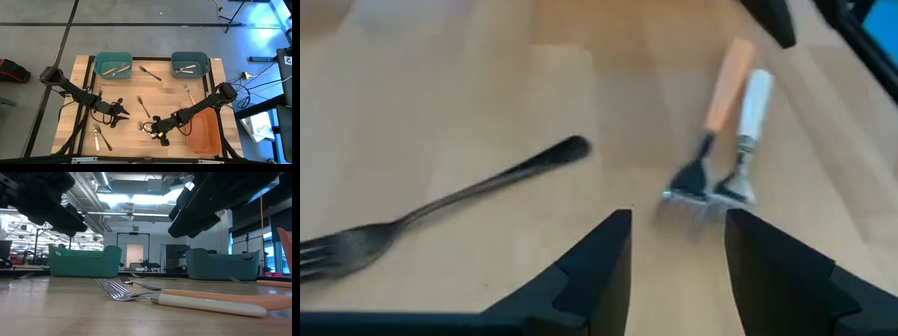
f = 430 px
Is the cream-handled fork at (746, 135) more than 10 centimeters from where the picture was taken? -> yes
From this vantage point, how far off is the spot at (687, 52)? Answer in a sentence. -> Its depth is about 34.1 centimeters.
dist the spot at (598, 83) to the cream-handled fork at (746, 135)? Tell me briefly. -> About 10.9 centimeters, straight-line.
I want the one farther from the camera, the spot at (562, 303) or the spot at (846, 244). Answer in a sentence. -> The spot at (846, 244) is the more distant one.
Along the viewing direction, how far away is the spot at (649, 274)? Answer in a sentence. -> It's about 21.2 centimeters away.
Given 70 centimeters, is the spot at (647, 38) nearer the camera than that? -> yes
Please identify which of the spot at (598, 83) and the spot at (323, 140) is nearest the camera. Answer in a sentence. -> That's the spot at (323, 140).
Tell me the distance between the spot at (562, 303) and the spot at (647, 38). Tell me briefly. -> Around 31.8 centimeters, point to point.
